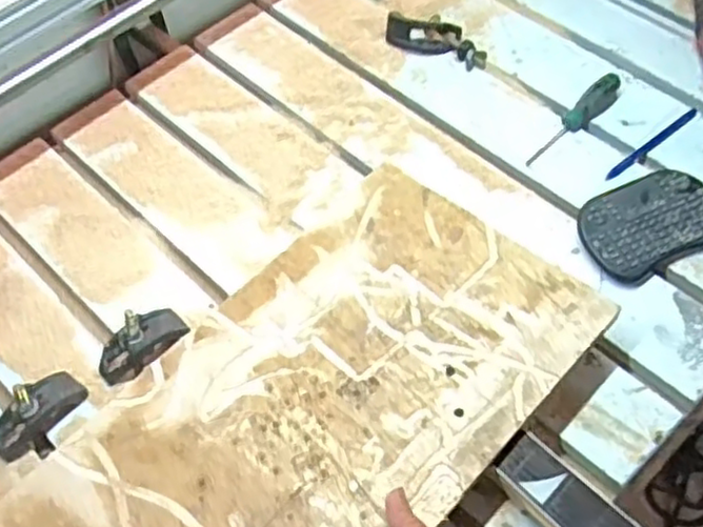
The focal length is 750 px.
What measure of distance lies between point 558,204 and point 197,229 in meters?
0.362

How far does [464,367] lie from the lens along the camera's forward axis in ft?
1.967

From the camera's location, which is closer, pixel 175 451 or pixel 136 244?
pixel 175 451

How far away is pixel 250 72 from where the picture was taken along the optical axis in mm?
881

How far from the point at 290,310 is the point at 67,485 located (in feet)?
0.737

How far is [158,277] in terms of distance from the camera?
0.731 metres

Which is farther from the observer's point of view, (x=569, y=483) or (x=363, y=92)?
(x=363, y=92)

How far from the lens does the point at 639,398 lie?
2.077 ft

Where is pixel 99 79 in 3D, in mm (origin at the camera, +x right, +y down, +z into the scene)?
(-330, -238, 999)

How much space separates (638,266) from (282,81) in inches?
17.20

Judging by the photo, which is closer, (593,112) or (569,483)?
(569,483)

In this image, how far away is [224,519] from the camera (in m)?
0.538

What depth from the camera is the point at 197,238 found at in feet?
2.460

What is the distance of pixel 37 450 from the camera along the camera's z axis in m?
0.630

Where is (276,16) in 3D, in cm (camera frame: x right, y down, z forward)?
(-9.2, -29.7, 93.5)

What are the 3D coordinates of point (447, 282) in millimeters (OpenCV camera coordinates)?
(83, 17, 644)

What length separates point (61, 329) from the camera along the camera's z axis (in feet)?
2.297

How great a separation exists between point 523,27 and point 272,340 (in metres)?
0.512

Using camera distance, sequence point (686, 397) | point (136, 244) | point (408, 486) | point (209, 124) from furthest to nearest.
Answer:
point (209, 124) → point (136, 244) → point (686, 397) → point (408, 486)

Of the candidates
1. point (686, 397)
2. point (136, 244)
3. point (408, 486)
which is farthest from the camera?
point (136, 244)

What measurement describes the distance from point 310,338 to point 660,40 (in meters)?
0.558

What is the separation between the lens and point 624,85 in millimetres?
844

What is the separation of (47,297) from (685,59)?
28.46 inches
